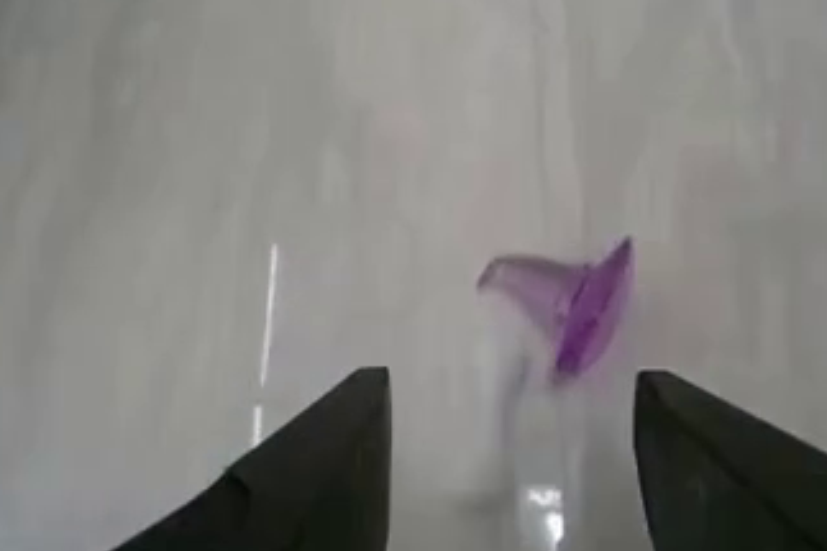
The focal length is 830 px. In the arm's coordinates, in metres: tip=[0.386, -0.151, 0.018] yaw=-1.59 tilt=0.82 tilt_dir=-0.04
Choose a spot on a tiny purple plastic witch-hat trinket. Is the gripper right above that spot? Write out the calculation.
Tiny purple plastic witch-hat trinket: pixel (567, 306)
Where the gripper would land: (504, 441)
Gap right in the picture ≈ 0.011 m
Gap up in the picture ≈ 0.022 m
Picture right, in the arm's axes = (cos(yaw), sin(yaw)) = (cos(-1.59), sin(-1.59)) = (-0.019, -1.000)
Picture up, in the arm's axes = (-sin(yaw), cos(yaw)) = (1.000, -0.019)
Move = gap right · picture right + gap up · picture up = 0.011 · (-0.019, -1.000) + 0.022 · (1.000, -0.019) = (0.022, -0.011) m
Goal = tip + move = (0.386, -0.151) + (0.022, -0.011) = (0.408, -0.162) m
Length of the move = √(0.022² + (-0.011)²) = 0.025 m
Lined up (within 0.02 m)? 0.025 ≥ 0.02, so no
